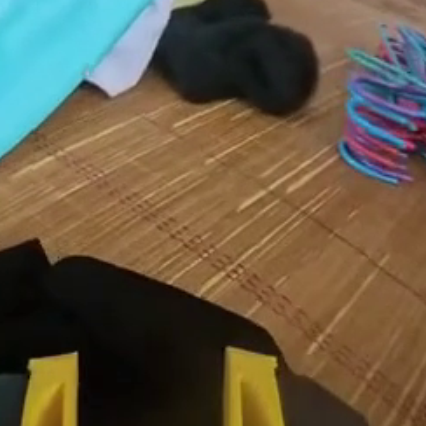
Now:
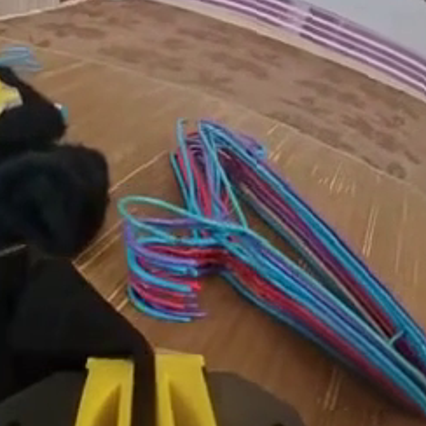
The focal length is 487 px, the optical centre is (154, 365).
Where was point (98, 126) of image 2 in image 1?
[298, 22]
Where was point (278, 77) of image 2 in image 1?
out of view
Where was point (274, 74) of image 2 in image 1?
out of view
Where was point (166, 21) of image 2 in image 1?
out of view
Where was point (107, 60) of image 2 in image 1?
out of view
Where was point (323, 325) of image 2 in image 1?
out of view
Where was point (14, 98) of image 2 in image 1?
out of view
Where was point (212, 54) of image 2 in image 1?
out of view
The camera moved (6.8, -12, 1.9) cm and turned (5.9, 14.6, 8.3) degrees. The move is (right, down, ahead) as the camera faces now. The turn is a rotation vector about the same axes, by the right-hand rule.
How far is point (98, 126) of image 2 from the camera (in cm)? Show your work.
Match in image 1: (298, 22)
Lens distortion: too large to triangulate
Depth ≈ 79.1 cm
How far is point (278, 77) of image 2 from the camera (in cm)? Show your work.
Match in image 1: out of view, so can't triangulate
Depth ≈ 129.2 cm
